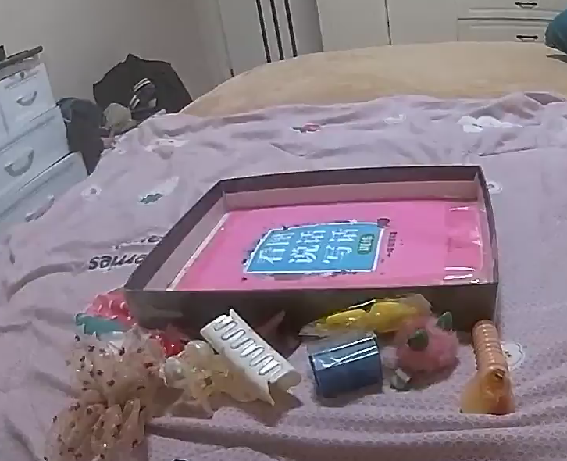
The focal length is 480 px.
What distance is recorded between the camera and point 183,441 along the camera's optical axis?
0.281m

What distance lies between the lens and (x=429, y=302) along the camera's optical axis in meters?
0.291

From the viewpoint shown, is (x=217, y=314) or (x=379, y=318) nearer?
(x=379, y=318)

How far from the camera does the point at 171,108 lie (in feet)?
7.843

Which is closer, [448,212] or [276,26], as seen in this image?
[448,212]

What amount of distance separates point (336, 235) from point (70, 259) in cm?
34.6

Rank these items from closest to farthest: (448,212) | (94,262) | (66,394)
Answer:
(66,394) → (448,212) → (94,262)

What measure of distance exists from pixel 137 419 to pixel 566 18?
1555 mm

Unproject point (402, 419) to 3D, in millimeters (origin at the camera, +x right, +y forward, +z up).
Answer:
(65, 248, -106)

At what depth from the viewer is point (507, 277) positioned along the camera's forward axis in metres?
0.353

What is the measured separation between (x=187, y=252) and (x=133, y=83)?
84.92 inches

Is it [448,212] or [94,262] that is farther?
[94,262]

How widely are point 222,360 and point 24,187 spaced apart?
150.2cm

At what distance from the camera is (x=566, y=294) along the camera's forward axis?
1.031 ft

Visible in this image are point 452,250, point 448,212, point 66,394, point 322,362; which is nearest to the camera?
point 322,362

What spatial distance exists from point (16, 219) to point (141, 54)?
1639mm

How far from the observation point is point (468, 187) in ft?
1.595

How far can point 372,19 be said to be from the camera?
262.0 cm

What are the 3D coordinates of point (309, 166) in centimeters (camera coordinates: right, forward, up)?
(3.2, 63.5, 8.6)

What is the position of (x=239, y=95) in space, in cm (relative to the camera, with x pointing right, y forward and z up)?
(-13.4, 130.6, 37.7)

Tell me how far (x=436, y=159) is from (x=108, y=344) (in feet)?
1.425

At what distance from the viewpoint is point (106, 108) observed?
2165 mm

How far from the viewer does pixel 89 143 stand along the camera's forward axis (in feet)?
5.928
